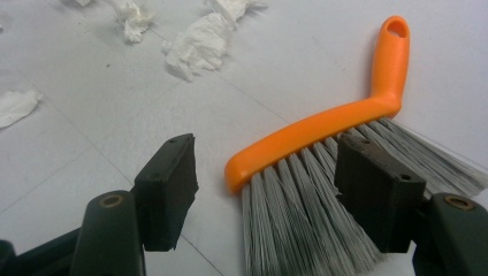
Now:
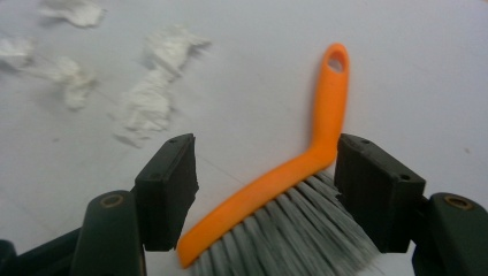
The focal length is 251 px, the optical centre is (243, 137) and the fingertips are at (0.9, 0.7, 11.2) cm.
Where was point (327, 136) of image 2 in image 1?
[389, 86]
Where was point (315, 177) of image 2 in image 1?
[378, 122]
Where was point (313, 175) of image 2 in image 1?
[375, 120]
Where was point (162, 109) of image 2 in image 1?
[219, 48]
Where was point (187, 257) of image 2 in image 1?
[233, 179]
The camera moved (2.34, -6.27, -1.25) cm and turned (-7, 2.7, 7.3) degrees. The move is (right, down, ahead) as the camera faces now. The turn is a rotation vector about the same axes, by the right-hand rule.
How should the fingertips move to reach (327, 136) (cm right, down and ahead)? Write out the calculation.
Same point in image 1: (389, 86)
Lens distortion: small
With the camera's turn undone = (389, 86) rotated by (7, -2.7, -7.3) degrees = (369, 37)
Disparity in y = 37 - 136 = -99 px
Pixels from centre = 37 - 137 = -100 px
Depth = (focal length · move down - pixels from centre · move ahead) / disparity = (251 · (-6.27) - (-100) · (-1.25)) / (-99) = (-1573.77 - 125) / (-99) = -1698.77 / (-99) = 17.2 cm
Right of the camera = (x - centre x) · depth / focal length = (327 - 243) · 17.2 / 251 = 5.8 cm
Down from the camera = (y - centre y) · depth / focal length = (136 - 137) · 17.2 / 251 = -0.1 cm
From the fingertips = (right, down, depth) - fingertips = (5.8, -0.1, 17.2) - (0.9, 0.7, 11.2) = (4.9, -0.8, 6.0) cm
Is that point where the fingertips would close? no
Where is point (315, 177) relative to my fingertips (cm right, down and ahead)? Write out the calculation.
Same point in image 1: (378, 122)
Lens distortion: small
With the camera's turn undone = (378, 122) rotated by (7, -2.7, -7.3) degrees = (361, 75)
Disparity in y = 75 - 177 = -102 px
Pixels from centre = 75 - 137 = -62 px
Depth = (focal length · move down - pixels from centre · move ahead) / disparity = (251 · (-6.27) - (-62) · (-1.25)) / (-102) = (-1573.77 - 77.5) / (-102) = -1651.27 / (-102) = 16.2 cm
Right of the camera = (x - centre x) · depth / focal length = (315 - 243) · 16.2 / 251 = 4.6 cm
Down from the camera = (y - centre y) · depth / focal length = (177 - 137) · 16.2 / 251 = 2.6 cm
From the fingertips = (right, down, depth) - fingertips = (4.6, 2.6, 16.2) - (0.9, 0.7, 11.2) = (3.7, 1.9, 5.0) cm
Is that point where the fingertips would close? no
